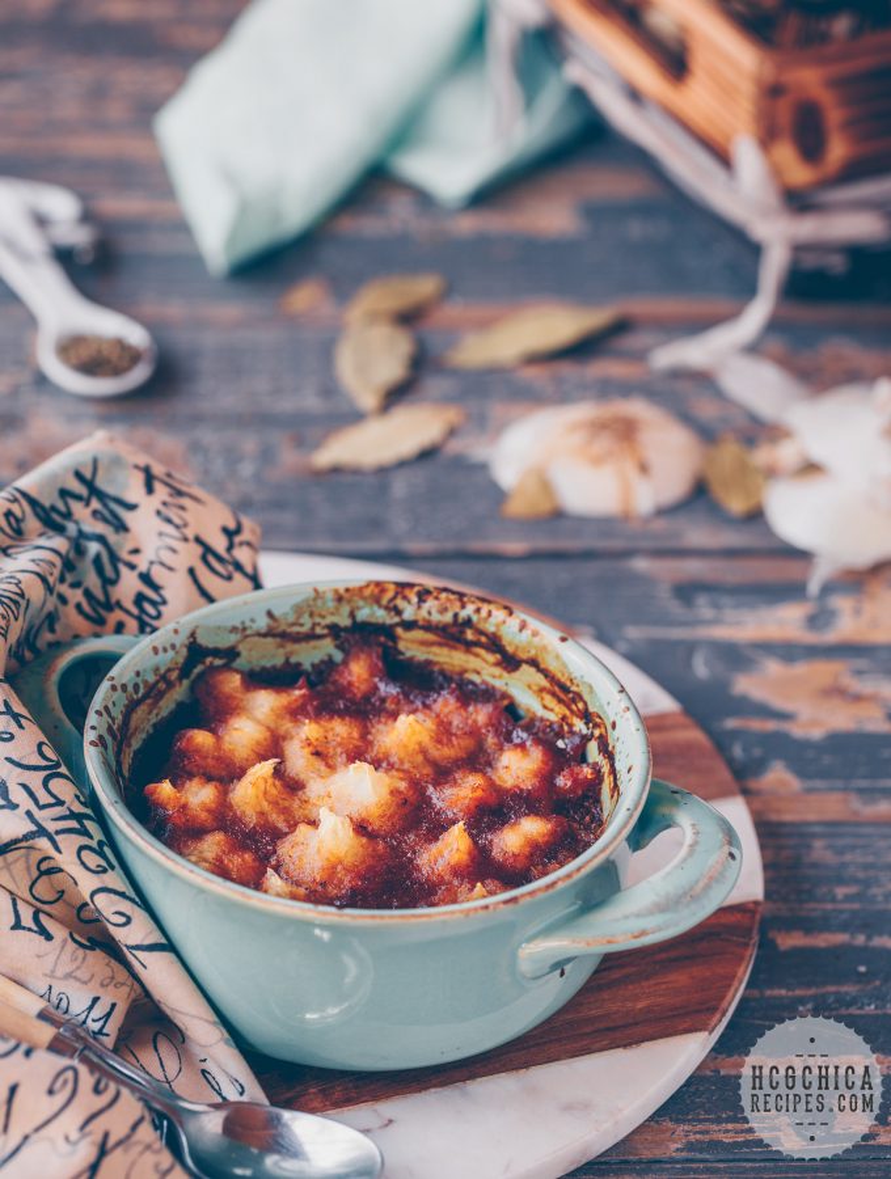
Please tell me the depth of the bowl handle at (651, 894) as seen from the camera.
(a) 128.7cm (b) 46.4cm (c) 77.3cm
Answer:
(b)
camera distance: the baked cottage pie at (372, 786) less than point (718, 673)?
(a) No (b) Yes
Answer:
(b)
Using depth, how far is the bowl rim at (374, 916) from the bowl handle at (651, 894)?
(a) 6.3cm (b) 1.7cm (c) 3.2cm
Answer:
(a)
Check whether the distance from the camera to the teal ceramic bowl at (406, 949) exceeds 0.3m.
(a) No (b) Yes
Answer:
(b)
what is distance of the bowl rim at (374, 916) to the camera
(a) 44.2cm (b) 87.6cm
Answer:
(a)
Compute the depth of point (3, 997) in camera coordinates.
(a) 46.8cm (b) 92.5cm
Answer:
(a)
